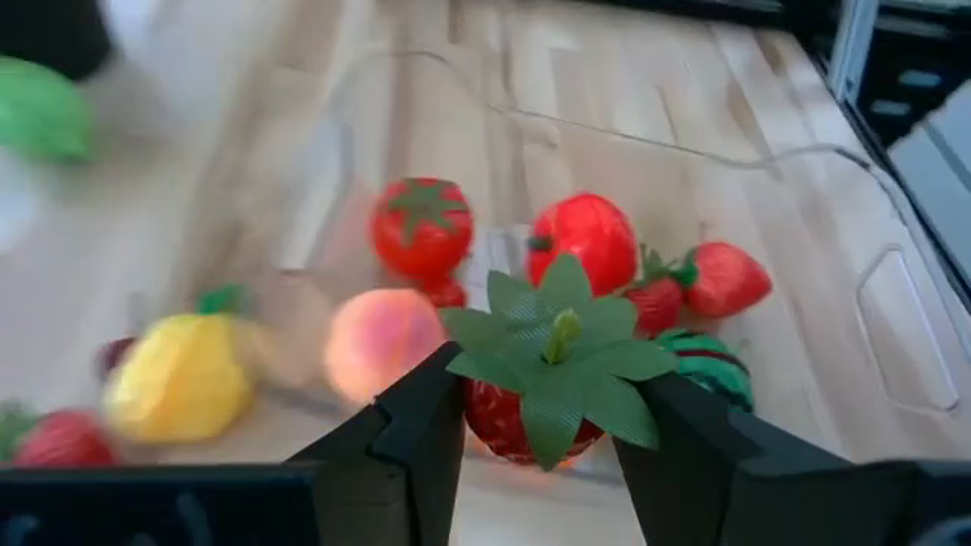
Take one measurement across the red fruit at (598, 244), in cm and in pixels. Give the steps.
Physical size ≈ 5.4 cm
Endpoints: (532, 233), (635, 251)
Size in pixels = √((635 − 532)² + (251 − 233)²) = 105 px
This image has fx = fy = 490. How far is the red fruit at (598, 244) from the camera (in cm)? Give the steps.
Distance from the camera = focal length × physical size / size in pixels = 490 × 5.4 / 105 = 25.2 cm
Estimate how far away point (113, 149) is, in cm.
29.3
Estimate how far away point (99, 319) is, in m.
0.239
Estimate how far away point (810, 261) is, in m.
0.339
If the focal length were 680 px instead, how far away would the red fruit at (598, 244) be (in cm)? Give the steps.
Distance from the camera = focal length × physical size / size in pixels = 680 × 5.4 / 105 = 35.0 cm
